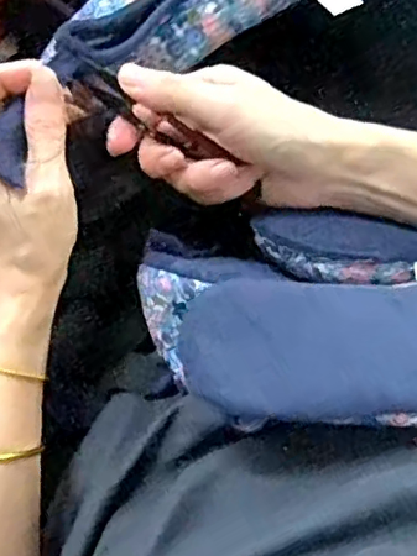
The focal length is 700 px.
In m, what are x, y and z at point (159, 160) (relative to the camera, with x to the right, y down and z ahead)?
(-0.028, -0.066, 0.390)

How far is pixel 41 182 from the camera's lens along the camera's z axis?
1.182 ft

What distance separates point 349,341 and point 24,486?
0.650ft

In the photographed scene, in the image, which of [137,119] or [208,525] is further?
[137,119]

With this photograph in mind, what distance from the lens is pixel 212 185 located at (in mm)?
384

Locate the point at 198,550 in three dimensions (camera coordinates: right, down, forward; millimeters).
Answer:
(-4, 116, 297)

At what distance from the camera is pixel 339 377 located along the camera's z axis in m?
0.303

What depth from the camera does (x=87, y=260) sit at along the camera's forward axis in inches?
17.87

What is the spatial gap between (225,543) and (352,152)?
0.201 metres

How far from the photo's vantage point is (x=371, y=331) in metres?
0.320

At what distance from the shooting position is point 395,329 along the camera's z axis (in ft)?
1.064

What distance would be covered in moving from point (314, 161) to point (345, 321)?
0.094 meters

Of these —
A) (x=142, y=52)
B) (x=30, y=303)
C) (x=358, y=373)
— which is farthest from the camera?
(x=142, y=52)

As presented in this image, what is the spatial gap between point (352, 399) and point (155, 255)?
0.144 meters

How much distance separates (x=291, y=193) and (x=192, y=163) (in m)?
0.056

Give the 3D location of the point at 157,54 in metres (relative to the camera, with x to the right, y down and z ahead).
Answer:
(-0.030, -0.132, 0.415)

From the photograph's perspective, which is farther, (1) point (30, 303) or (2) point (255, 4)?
(2) point (255, 4)

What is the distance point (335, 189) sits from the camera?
0.378m

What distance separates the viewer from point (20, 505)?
14.92 inches

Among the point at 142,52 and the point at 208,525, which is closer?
the point at 208,525

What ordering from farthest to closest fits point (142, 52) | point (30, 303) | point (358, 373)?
1. point (142, 52)
2. point (30, 303)
3. point (358, 373)

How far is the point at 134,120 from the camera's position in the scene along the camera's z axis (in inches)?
15.61

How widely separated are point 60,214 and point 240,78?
0.121 meters
